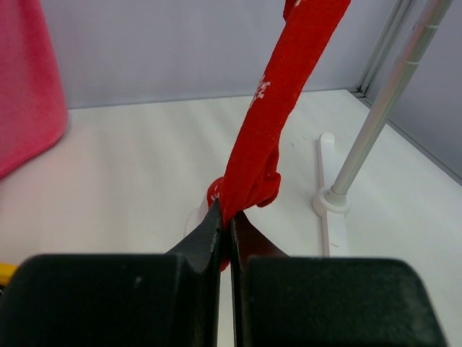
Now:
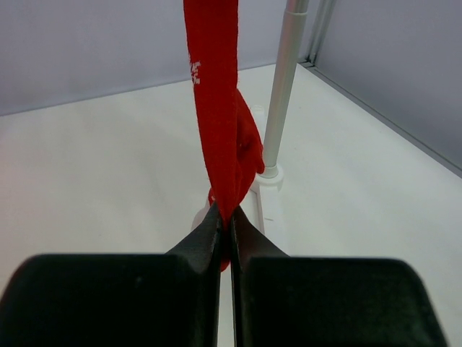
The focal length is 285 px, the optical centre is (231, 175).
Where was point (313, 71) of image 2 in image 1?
[364, 101]
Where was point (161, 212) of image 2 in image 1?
hidden
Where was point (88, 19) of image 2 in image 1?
[165, 32]
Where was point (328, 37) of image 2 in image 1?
[384, 70]
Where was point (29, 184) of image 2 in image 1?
[95, 174]
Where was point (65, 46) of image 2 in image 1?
[140, 53]
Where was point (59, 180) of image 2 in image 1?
[121, 174]
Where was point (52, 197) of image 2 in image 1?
[114, 189]
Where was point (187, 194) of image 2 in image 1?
hidden
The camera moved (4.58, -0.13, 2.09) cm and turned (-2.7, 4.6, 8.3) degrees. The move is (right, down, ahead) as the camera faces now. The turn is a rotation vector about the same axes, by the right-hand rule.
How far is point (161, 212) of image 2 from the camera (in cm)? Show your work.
Match in image 1: hidden, so can't triangulate
Depth ≈ 40.8 cm
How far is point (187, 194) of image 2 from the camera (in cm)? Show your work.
Match in image 1: hidden, so can't triangulate
Depth ≈ 43.5 cm
